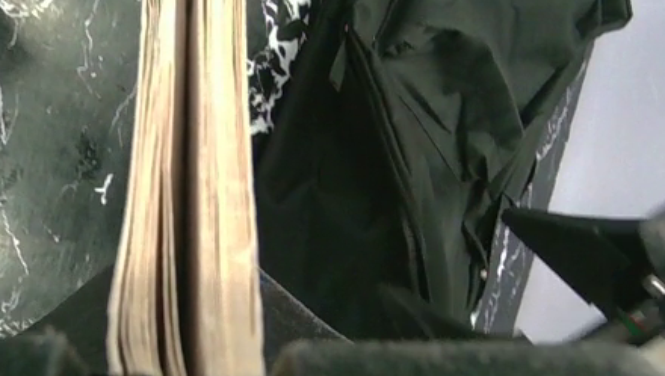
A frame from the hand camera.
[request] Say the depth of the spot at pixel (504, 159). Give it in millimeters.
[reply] 587
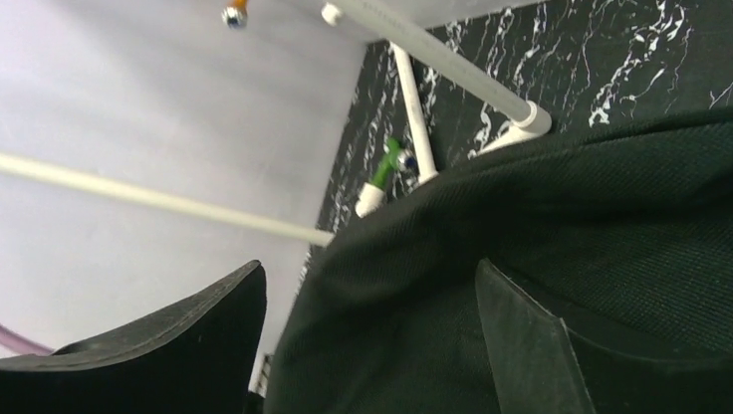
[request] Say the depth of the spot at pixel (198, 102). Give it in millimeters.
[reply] 810
